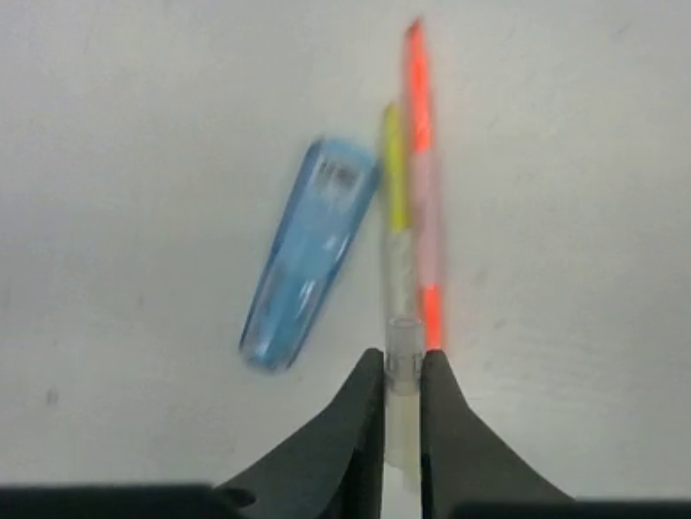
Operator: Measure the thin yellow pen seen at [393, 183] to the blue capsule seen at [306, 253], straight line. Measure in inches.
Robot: 1.6 inches
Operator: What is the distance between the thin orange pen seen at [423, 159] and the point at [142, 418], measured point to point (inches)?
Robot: 5.5 inches
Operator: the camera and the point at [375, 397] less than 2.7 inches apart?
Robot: no
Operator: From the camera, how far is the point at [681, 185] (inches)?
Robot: 10.1 inches
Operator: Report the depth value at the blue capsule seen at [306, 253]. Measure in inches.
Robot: 9.6 inches
